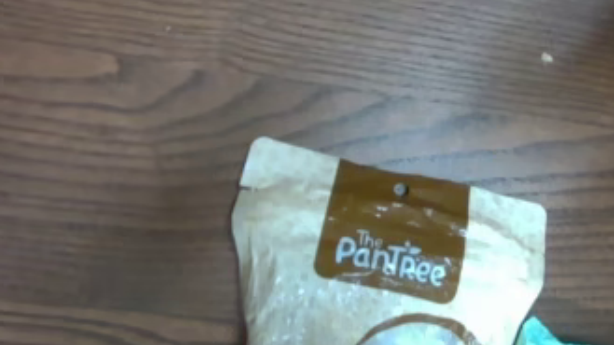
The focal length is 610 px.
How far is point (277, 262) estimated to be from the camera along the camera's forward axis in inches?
11.15

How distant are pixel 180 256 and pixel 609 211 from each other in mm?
227

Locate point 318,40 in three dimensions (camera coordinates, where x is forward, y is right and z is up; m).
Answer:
(0.318, 0.007, 0.067)

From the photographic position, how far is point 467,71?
1.033 ft

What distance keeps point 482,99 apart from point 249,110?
0.120 m

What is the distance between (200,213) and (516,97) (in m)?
0.173

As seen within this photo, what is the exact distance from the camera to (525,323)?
11.42 inches

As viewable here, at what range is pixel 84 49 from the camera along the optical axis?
320 mm

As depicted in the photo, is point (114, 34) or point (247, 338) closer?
point (247, 338)

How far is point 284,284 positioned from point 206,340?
0.059 m

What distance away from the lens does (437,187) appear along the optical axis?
1.006ft

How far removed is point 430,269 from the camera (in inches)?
11.14

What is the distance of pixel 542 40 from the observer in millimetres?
315

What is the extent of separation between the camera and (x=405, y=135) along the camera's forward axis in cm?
31.3

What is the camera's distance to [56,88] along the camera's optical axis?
319mm

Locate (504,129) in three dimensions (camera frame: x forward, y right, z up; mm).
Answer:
(312, 105, 23)

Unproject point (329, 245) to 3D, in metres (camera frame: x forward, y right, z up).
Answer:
(0.285, 0.011, -0.034)

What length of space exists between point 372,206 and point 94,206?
0.133 meters

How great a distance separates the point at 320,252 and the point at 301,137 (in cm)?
6.4

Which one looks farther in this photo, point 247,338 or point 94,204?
point 94,204

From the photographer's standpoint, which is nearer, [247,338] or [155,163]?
[247,338]
